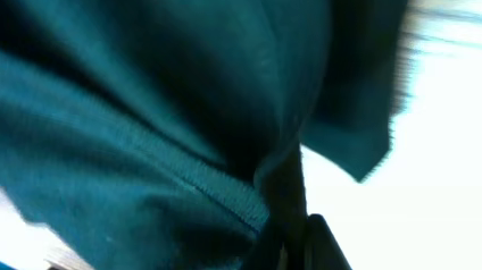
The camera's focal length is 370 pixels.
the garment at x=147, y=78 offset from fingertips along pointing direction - 9.0 cm
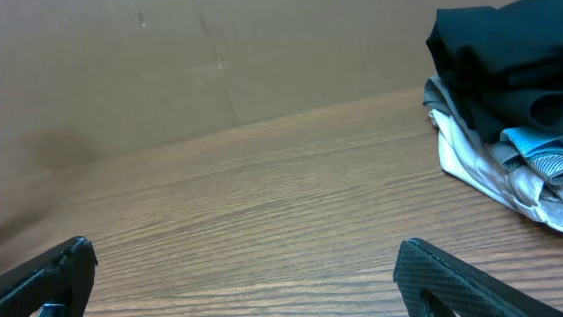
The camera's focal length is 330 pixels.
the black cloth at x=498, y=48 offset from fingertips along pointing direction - 18.3 cm
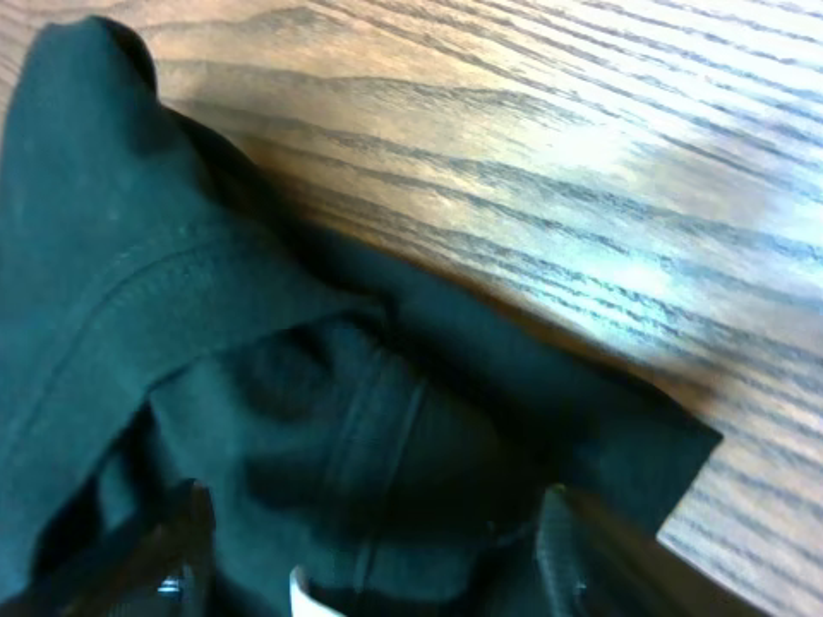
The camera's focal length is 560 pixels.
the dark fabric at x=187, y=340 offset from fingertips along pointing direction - 2.1 cm
